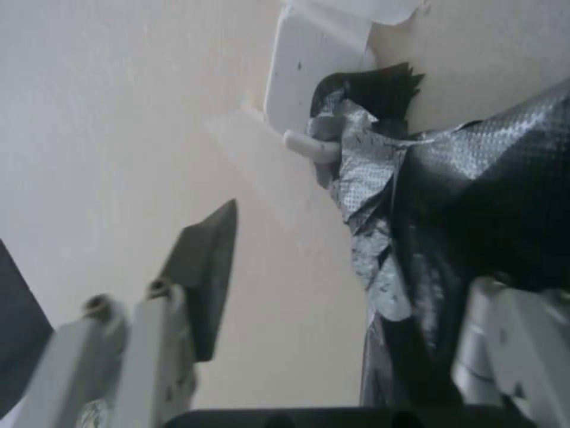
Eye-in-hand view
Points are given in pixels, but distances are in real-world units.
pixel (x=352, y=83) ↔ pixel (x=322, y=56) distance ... 2 centimeters
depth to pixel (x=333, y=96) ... 14 centimeters
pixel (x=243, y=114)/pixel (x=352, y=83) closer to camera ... Pixel (x=352, y=83)
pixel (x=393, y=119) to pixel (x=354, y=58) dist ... 3 centimeters
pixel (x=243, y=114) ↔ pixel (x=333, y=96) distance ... 8 centimeters
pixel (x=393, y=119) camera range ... 14 centimeters
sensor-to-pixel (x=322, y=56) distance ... 14 centimeters
